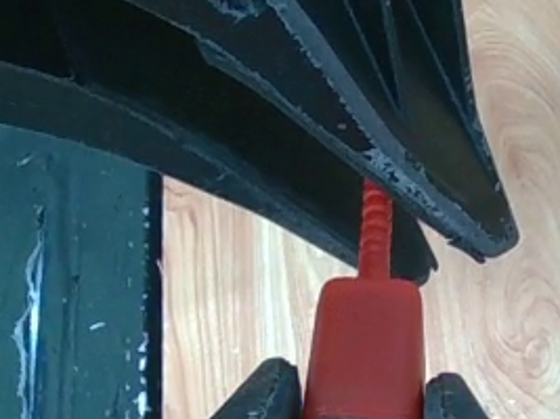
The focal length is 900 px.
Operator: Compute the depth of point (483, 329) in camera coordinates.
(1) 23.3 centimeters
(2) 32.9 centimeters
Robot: (2) 32.9 centimeters
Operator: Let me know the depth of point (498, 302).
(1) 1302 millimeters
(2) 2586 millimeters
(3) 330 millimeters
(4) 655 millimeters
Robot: (3) 330 millimeters
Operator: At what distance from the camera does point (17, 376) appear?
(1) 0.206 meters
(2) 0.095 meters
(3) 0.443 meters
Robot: (3) 0.443 meters
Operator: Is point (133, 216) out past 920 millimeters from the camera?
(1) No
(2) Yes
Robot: (1) No
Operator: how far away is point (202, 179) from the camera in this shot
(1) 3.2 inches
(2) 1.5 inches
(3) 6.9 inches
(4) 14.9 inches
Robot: (3) 6.9 inches
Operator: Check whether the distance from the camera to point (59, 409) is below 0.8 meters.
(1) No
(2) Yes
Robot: (2) Yes
